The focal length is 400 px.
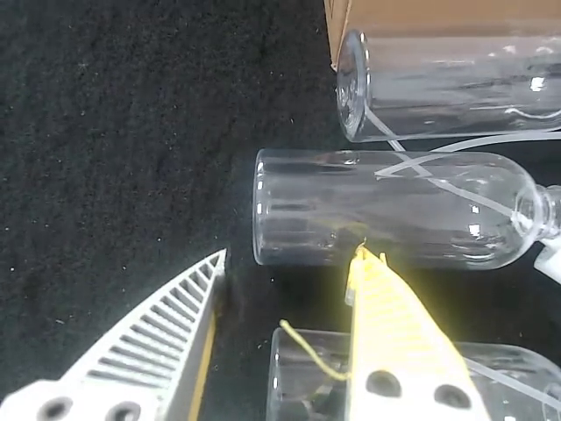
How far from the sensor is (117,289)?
167 mm

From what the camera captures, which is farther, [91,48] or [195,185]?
[91,48]

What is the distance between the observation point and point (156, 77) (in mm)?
200

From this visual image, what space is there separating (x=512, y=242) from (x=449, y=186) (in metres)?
0.028

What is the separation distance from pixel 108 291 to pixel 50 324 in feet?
0.087

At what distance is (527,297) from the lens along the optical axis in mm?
155

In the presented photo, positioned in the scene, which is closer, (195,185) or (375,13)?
(375,13)

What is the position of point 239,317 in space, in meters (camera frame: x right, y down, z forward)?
(-0.012, 0.045, 0.161)

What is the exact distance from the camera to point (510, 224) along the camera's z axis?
13.3 centimetres

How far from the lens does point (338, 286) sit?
0.530 feet

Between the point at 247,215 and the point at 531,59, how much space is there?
122mm

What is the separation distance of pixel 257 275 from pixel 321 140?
6.8cm

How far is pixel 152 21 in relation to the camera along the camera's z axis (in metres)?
0.212

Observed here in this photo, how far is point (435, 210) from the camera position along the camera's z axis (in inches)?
5.31

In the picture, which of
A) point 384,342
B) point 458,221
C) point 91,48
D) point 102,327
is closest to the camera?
point 384,342

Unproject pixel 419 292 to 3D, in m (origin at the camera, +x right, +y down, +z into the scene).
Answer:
(0.059, 0.034, 0.158)

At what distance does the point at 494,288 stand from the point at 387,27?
0.110 meters

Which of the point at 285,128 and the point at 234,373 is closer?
the point at 234,373

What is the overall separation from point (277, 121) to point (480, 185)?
9.1 centimetres

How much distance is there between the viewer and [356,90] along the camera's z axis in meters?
0.148

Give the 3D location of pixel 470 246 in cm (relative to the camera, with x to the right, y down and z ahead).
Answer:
(6.8, 1.4, 13.5)

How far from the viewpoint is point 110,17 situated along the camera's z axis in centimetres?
21.4

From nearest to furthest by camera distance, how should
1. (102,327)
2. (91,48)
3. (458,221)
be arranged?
(458,221) < (102,327) < (91,48)
